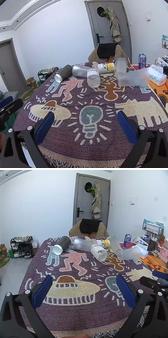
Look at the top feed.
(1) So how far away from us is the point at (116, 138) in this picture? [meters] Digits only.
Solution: 0.159
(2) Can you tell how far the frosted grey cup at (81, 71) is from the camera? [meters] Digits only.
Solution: 0.493
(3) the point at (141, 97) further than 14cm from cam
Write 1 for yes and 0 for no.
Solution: 1
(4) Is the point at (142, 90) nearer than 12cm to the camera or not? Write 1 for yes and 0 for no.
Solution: 0
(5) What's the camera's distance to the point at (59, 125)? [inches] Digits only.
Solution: 9.3
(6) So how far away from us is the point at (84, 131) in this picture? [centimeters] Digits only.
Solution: 20.0
